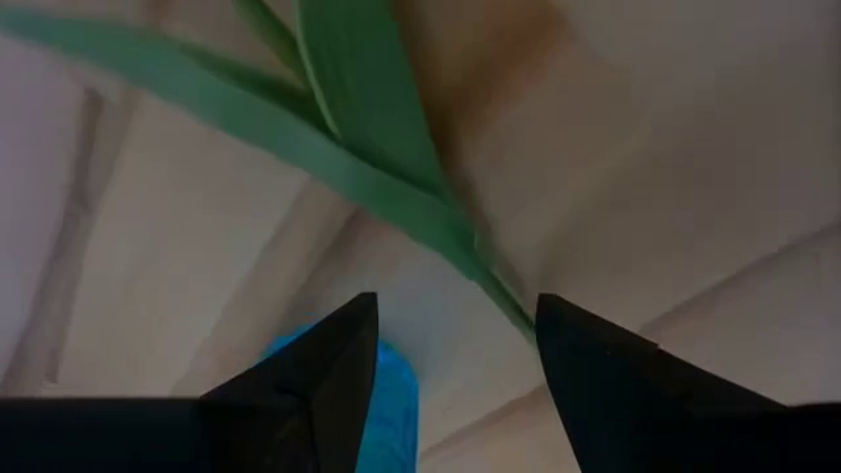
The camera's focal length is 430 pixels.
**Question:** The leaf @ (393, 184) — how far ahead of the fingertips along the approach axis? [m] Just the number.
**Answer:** 0.007

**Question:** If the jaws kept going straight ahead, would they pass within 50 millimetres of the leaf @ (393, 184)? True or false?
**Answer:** true

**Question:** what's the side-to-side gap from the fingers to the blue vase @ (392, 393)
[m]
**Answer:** 0.020 left

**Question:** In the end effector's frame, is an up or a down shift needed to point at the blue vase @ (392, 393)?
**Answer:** down

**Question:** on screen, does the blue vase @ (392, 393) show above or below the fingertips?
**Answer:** below

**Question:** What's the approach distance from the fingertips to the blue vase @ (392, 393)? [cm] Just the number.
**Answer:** 0.8

